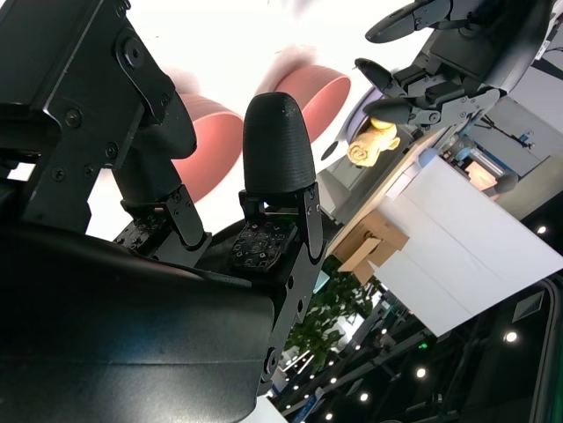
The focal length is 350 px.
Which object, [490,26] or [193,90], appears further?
[193,90]

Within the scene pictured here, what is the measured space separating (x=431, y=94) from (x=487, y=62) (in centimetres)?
4.6

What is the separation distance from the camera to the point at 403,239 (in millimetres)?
2243

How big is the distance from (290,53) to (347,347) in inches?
191.40

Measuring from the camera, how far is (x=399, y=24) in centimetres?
27.4

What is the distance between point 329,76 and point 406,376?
4.94 m

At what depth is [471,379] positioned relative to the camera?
3.45 m

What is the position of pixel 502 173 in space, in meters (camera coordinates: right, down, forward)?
(1.408, -0.262, 2.211)

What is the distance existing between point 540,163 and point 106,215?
4247 millimetres

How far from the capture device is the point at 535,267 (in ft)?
6.23

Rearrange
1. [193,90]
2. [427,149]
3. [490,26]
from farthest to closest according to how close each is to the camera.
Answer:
[427,149]
[193,90]
[490,26]

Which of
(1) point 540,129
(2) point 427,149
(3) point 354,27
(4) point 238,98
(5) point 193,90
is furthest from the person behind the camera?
(1) point 540,129

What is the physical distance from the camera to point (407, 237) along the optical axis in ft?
7.41

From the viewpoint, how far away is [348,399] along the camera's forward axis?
4605 mm

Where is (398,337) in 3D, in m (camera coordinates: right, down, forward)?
(1.508, 1.622, 4.558)

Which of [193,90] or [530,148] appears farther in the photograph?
[530,148]

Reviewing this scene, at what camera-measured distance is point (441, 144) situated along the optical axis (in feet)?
6.83

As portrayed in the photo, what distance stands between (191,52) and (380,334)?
4.89 m

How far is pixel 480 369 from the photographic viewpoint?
135.38 inches

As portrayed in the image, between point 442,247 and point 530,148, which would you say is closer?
point 442,247

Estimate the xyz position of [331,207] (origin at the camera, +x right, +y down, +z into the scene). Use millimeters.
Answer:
(330, -45, 2424)

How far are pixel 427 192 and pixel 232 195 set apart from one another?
5.906 feet

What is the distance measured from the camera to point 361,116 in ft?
2.27
